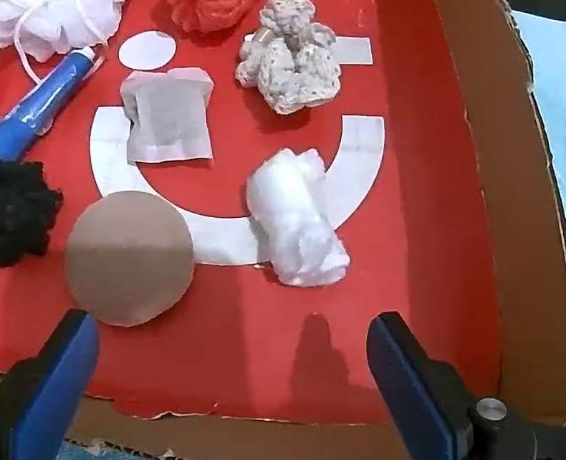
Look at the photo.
Input: Please report the distance between the lens and the tan round puff near [130, 258].
Output: 6.3 inches
Input: How far from the camera would you say point [162, 5] is?
Output: 9.1 inches
Input: Camera-to-point [339, 148] range?
Output: 7.5 inches
Input: the depth at point [94, 29]?
Output: 7.6 inches
